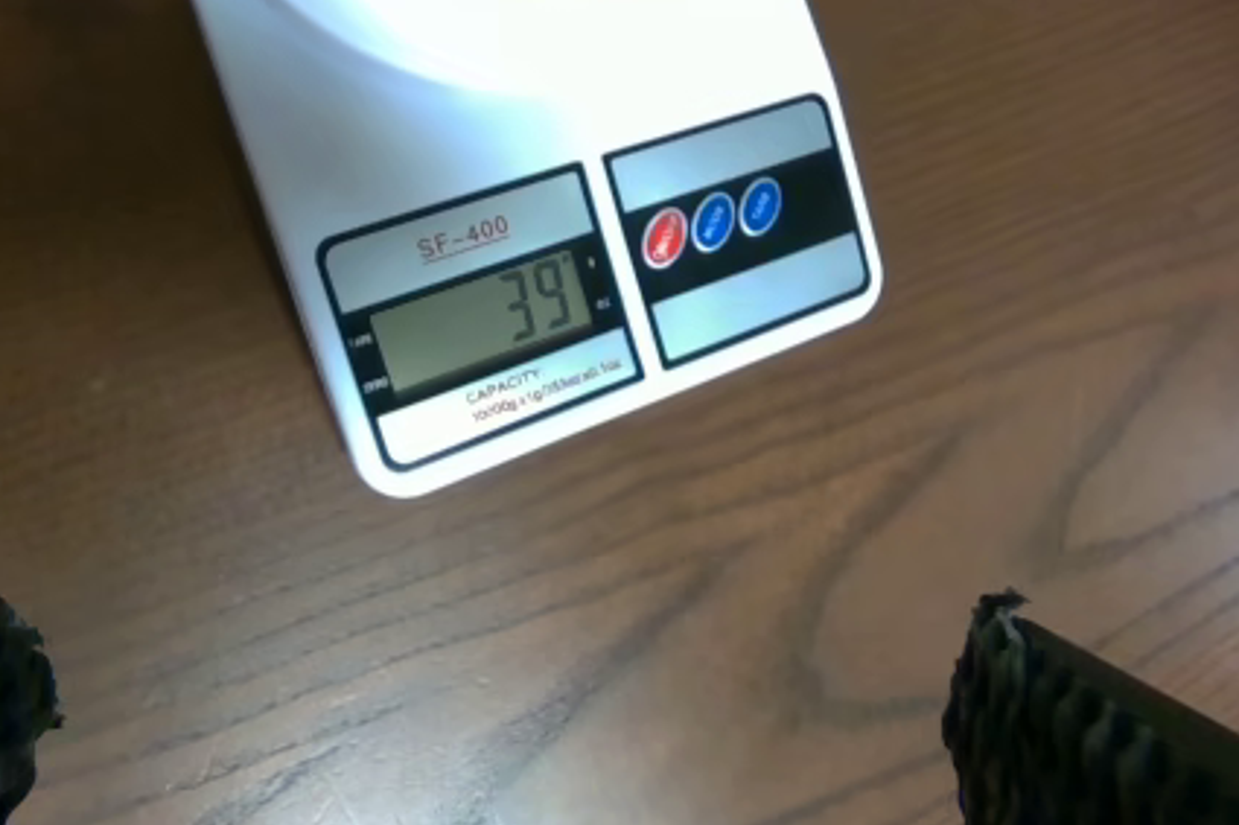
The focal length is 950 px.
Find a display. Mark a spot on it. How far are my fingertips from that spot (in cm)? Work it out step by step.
Where the fingertips would meet: pixel (496, 671), depth: about 9.5 cm
Display: pixel (508, 310), depth: about 22.3 cm
Forward = object depth - fingertip depth = 22.3 - 9.5 = 12.8 cm
Right of the fingertips: about 0.2 cm
Down from the fingertips: about -4.0 cm
Straight-line distance = sqrt(forward^2 + right^2 + down^2) = sqrt(12.8^2 + 0.2^2 + (-4.0)^2) = 13.4 cm
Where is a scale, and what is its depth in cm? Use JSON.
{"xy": [552, 158], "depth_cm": 22.6}
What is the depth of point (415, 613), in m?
0.228
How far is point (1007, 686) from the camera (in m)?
0.086
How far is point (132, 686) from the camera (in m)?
0.209
